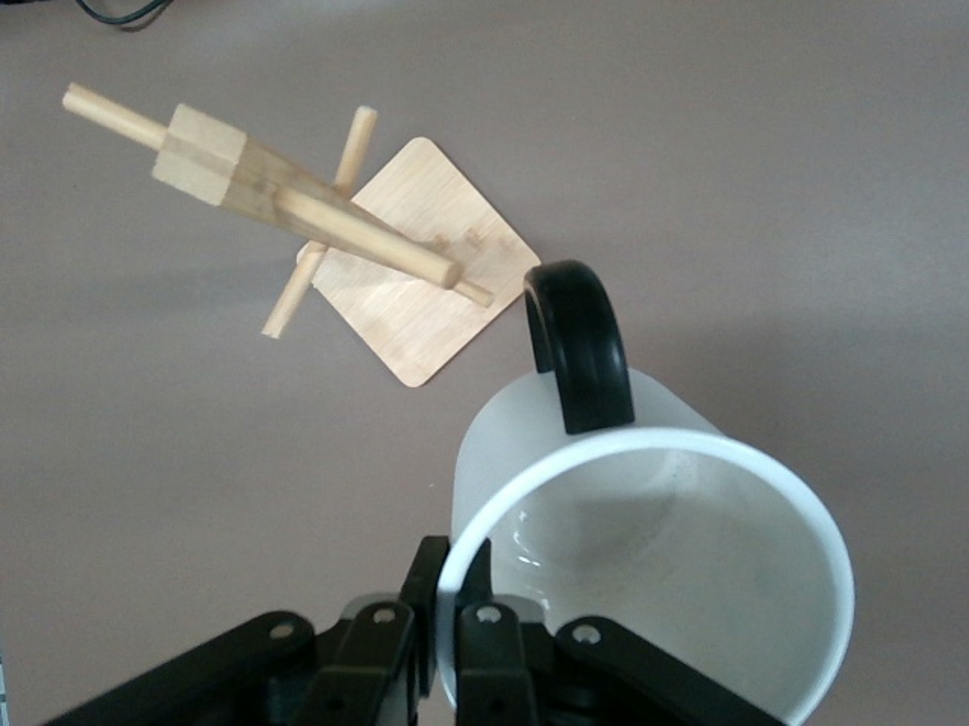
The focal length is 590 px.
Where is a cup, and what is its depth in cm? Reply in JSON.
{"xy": [621, 510], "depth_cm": 20.1}
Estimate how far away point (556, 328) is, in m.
0.12
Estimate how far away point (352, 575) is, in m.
0.55
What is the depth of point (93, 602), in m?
0.57
